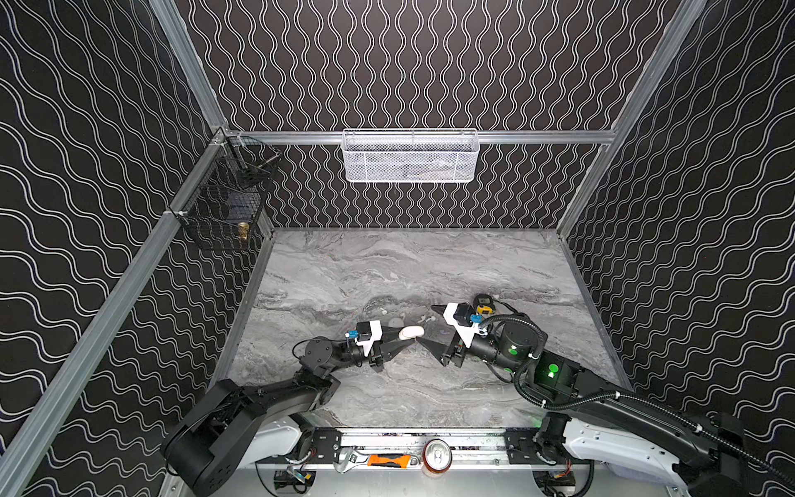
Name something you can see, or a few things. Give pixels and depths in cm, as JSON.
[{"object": "brass object in basket", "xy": [242, 226], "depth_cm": 83.9}, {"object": "yellow black tape measure", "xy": [484, 304], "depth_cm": 99.7}]
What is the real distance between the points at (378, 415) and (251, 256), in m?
0.730
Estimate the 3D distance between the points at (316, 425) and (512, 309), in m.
0.673
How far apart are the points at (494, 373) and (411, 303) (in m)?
0.445
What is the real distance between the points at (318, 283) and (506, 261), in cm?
68.6
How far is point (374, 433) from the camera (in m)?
0.789
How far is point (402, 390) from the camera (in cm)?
85.0
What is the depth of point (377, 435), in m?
0.786
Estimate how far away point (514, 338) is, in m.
0.506
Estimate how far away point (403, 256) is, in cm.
115.0
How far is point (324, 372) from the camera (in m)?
0.637
